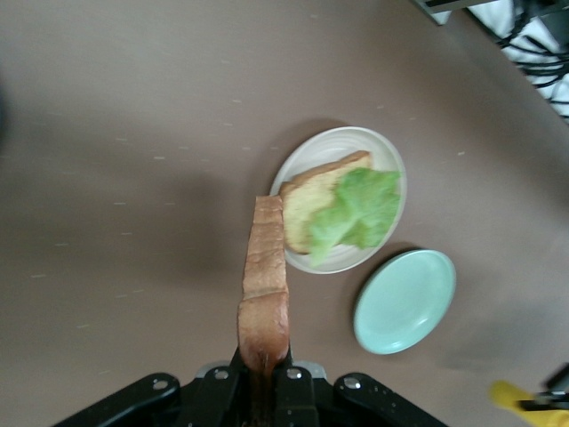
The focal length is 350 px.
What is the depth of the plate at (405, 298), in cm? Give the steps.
Actual span ≈ 20.9 cm
Edge pixels: (360, 344), (447, 257)
Apparent span = √((447 - 360)² + (344 - 257)²) = 123 px
Distance from the camera = focal length · actual span / apparent span = 350 · 20.9 / 123 = 59.5 cm
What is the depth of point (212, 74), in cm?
35.7
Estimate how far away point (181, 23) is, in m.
0.329
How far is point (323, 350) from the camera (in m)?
0.574
